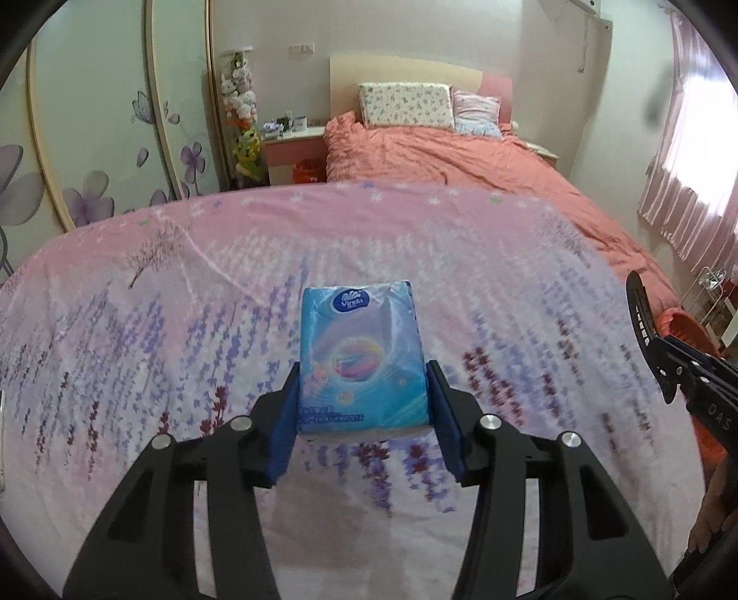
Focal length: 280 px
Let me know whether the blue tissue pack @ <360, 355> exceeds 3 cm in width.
yes
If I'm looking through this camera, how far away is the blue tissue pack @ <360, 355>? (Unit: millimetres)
Close to 112 mm.
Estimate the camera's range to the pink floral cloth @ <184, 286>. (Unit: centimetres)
Close to 24.3 cm.
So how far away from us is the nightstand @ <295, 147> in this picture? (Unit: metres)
Its depth is about 1.647 m.
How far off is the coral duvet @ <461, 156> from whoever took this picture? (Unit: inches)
It's roughly 53.2 in from the lens.
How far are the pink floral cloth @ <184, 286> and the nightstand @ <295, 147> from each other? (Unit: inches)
68.9 in
